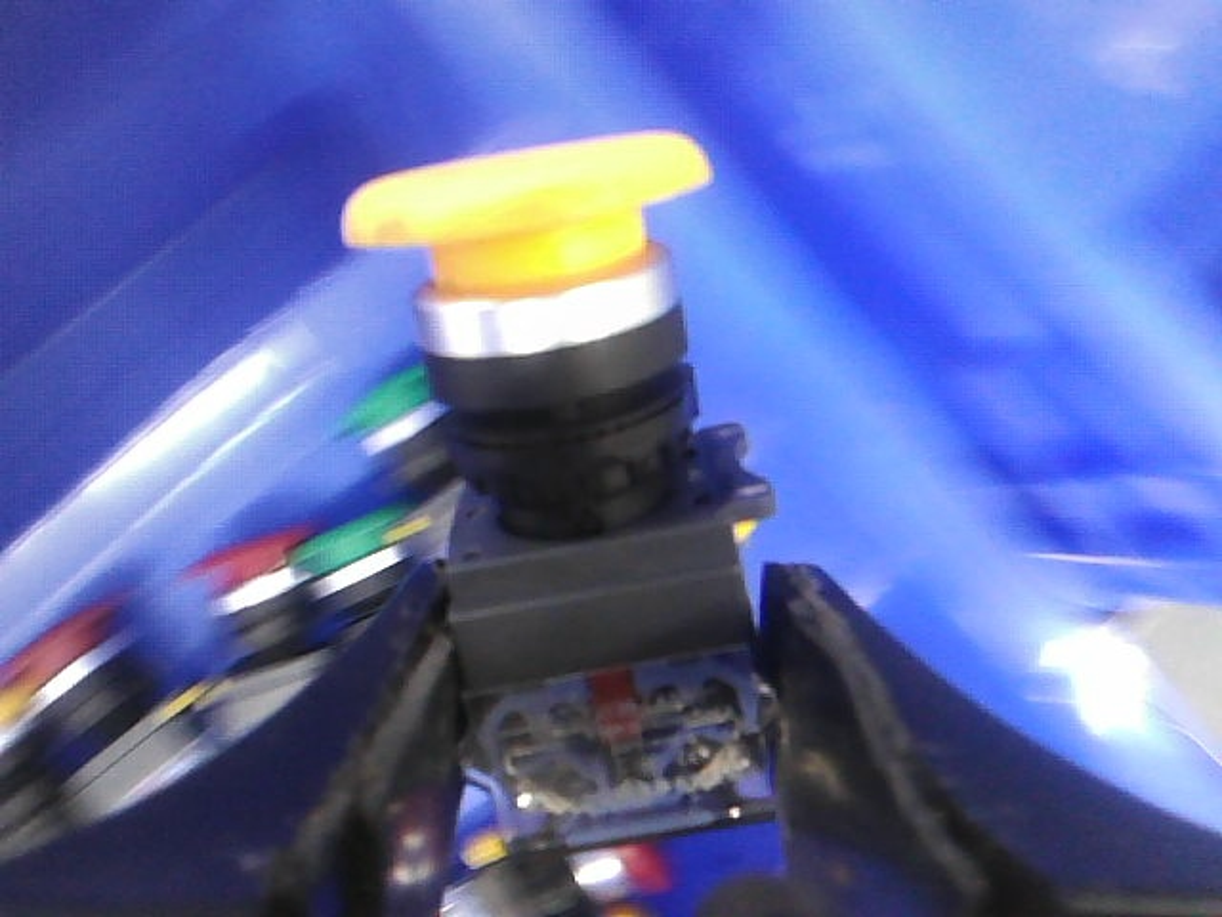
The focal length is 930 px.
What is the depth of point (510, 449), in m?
0.103
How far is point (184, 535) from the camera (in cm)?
31.3
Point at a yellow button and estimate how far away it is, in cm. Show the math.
Pixel: (545, 218)
Edge pixels: (518, 152), (541, 291)
Apparent size = √((541 − 518)² + (291 − 152)²) = 141 px
Physical size ≈ 1.4 cm
Depth = focal length × physical size ÷ apparent size = 930 × 1.4 ÷ 141 = 9.2 cm
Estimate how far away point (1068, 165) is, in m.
0.345
